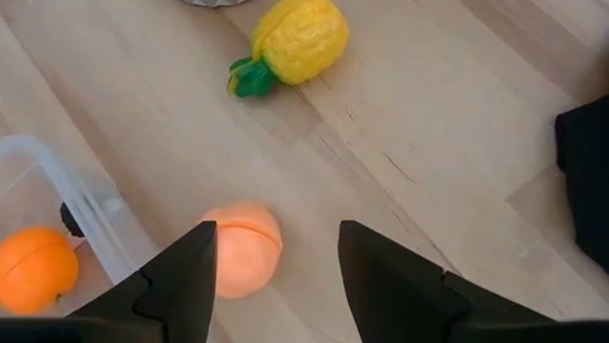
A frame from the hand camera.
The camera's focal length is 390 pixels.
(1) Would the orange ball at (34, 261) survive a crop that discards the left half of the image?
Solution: no
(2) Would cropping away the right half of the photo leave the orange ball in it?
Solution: yes
